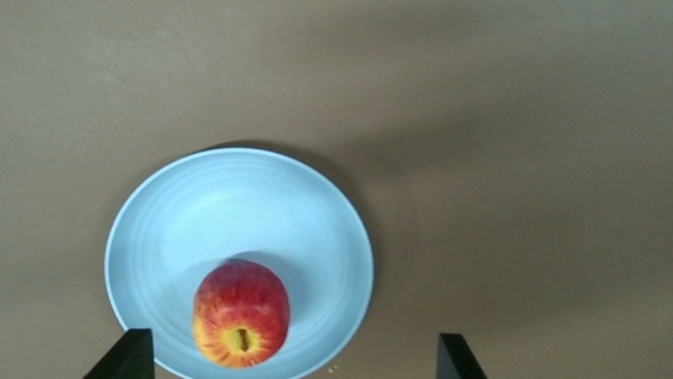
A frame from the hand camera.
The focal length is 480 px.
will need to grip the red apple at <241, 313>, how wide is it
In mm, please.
I'd estimate 67 mm.
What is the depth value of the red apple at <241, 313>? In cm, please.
Somewhere near 32.2 cm.
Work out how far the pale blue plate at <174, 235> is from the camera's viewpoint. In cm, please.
36.8 cm from the camera.
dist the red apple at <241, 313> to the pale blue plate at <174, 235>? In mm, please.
It's about 88 mm.
